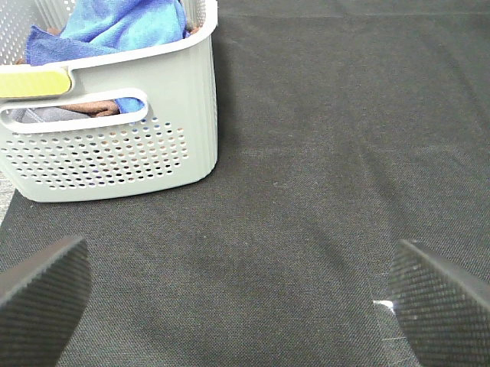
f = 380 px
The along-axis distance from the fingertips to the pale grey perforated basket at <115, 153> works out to 25.5 centimetres.
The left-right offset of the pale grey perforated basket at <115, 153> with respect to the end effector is 12.2 centimetres to the left.
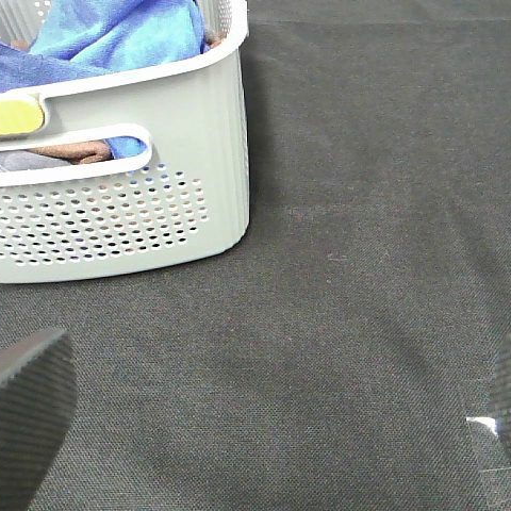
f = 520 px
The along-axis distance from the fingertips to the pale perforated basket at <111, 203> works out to 24.9 centimetres.
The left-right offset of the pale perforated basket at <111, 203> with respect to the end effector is 11.9 centimetres to the left.
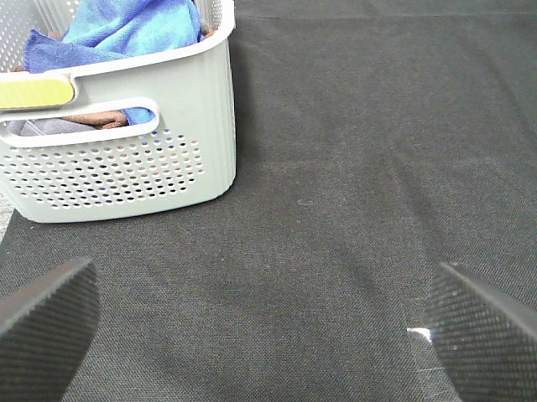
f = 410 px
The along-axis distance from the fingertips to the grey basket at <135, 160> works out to 25.1 centimetres.
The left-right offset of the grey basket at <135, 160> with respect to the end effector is 11.3 centimetres to the left.
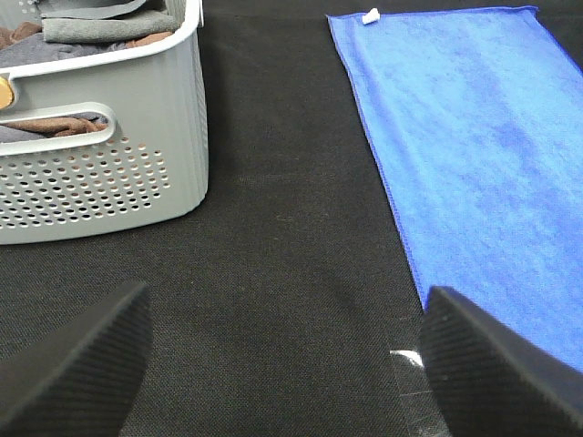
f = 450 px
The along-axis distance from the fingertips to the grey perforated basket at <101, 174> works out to 24.5 centimetres.
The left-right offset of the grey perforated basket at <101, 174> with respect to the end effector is 14.6 centimetres to the left.
